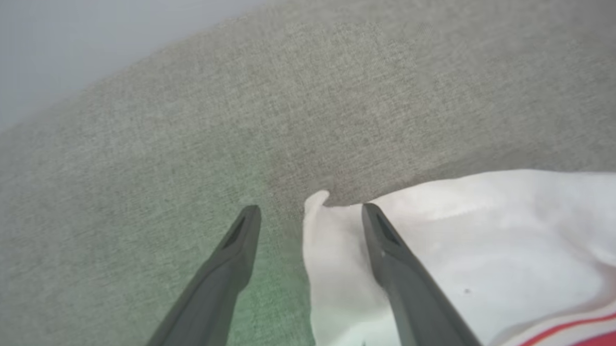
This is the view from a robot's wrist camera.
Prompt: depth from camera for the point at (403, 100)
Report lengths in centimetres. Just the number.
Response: 12.6

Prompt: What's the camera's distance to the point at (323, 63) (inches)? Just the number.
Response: 5.4

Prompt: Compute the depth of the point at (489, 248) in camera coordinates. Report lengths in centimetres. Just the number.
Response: 10.2

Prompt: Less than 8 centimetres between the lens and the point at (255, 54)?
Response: no

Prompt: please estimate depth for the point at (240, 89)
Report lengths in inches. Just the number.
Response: 5.5

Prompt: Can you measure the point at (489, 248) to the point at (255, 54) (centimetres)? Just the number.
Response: 14.8

